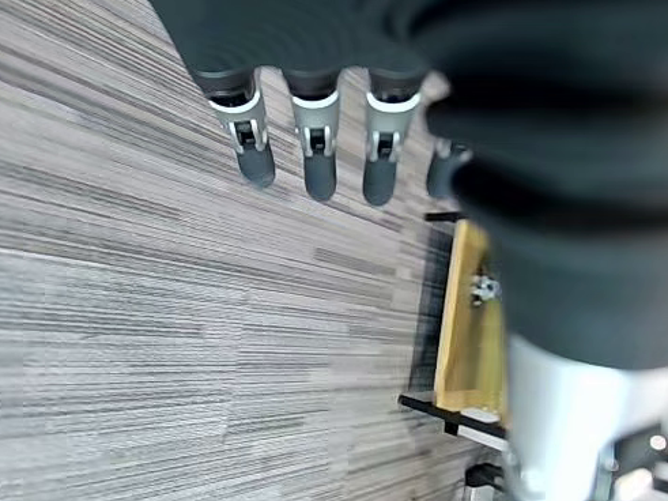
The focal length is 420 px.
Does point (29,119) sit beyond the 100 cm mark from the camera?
nope
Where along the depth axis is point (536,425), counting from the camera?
10.0 cm
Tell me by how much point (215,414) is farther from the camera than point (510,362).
67.8 cm
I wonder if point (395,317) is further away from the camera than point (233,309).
yep
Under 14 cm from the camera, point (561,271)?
yep
